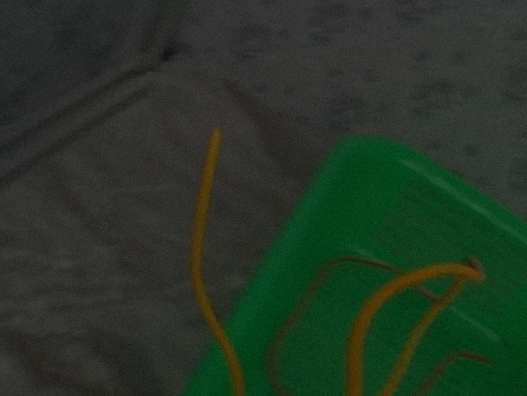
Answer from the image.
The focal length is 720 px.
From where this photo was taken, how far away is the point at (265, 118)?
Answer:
Its depth is about 70.0 centimetres.
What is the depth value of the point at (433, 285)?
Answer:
The point at (433, 285) sits about 61.0 centimetres away.
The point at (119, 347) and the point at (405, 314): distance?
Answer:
They're about 24.1 centimetres apart.
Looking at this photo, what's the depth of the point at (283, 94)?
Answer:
About 72.5 centimetres from the camera.
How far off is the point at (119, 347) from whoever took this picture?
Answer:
It's roughly 46.1 centimetres from the lens.
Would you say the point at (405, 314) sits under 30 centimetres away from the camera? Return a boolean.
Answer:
false
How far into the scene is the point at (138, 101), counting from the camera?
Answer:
It's roughly 65.5 centimetres from the lens.
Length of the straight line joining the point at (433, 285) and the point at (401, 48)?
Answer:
It comes to 21.3 centimetres.
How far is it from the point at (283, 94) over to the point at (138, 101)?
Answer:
They're about 14.9 centimetres apart.
